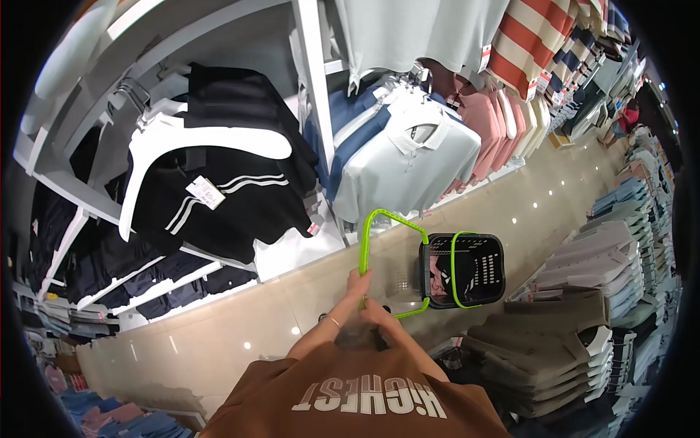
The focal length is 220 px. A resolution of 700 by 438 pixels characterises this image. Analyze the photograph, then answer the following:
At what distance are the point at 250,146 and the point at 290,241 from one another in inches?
41.78

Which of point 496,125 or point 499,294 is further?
point 499,294

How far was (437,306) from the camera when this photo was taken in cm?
95.0

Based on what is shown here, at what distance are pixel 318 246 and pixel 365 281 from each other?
0.806m

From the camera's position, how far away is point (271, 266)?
134.6 cm

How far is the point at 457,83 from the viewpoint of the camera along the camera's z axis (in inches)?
25.43

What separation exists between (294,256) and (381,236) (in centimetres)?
56.8

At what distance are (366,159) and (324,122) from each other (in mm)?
145

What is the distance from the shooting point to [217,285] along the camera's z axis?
1251 mm

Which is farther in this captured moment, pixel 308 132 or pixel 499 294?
pixel 499 294

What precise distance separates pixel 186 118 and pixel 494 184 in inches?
77.59

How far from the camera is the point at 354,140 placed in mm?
554

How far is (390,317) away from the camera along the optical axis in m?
0.511

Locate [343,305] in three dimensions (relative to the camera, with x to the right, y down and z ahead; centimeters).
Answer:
(-0.7, 19.2, 50.9)

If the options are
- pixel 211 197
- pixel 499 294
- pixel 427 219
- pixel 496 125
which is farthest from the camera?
pixel 427 219

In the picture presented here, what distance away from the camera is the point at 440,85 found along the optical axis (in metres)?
0.722

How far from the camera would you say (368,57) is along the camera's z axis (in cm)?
34.9

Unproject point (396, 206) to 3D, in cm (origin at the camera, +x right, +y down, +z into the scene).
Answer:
(23.4, -8.2, 102.7)

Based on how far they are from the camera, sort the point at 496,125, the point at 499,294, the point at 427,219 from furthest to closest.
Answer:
the point at 427,219 → the point at 499,294 → the point at 496,125

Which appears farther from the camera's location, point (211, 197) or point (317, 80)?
point (211, 197)

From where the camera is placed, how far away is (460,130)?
543 mm

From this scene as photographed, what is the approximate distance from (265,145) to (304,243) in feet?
3.428

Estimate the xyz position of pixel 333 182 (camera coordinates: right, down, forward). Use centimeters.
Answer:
(-3.8, -12.1, 64.2)
